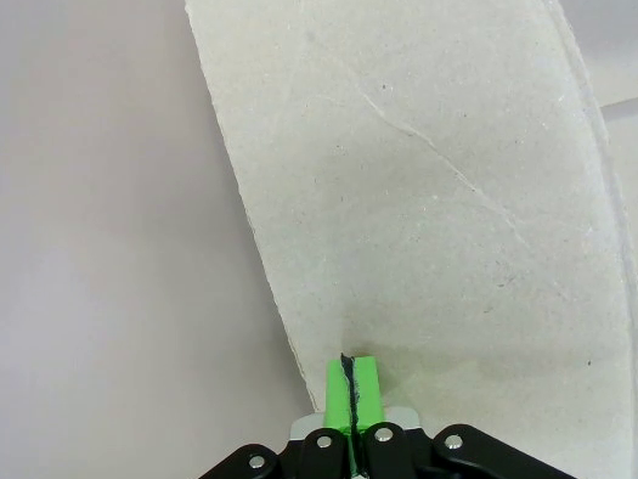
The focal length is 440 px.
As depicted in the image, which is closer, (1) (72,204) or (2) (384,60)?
(2) (384,60)

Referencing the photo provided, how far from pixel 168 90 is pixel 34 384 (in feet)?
0.766

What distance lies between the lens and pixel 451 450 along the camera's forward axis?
89mm

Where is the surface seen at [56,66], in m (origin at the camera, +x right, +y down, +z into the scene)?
(-0.168, -0.113, 0.233)

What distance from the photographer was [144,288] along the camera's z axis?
0.241 meters

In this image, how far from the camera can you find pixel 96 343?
252mm

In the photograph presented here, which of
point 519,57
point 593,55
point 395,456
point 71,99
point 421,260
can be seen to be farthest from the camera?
point 71,99

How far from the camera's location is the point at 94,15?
0.225m

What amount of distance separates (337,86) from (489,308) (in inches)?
3.26

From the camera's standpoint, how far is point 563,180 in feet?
0.370

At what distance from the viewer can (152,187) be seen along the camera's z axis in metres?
0.233

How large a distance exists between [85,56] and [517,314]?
0.267 m

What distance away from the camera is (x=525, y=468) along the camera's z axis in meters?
0.079

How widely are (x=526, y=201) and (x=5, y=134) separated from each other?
312 mm

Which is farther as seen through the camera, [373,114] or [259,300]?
[259,300]

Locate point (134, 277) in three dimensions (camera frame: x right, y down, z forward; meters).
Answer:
(-0.108, 0.022, 0.241)

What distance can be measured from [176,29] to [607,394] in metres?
0.264

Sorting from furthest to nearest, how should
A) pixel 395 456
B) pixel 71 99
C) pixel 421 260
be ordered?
pixel 71 99 → pixel 421 260 → pixel 395 456

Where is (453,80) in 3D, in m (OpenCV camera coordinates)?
(0.039, -0.046, 0.118)

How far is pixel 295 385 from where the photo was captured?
236mm

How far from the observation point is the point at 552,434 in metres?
0.127

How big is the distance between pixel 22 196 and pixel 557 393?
315 millimetres

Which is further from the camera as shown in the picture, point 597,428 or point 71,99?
point 71,99
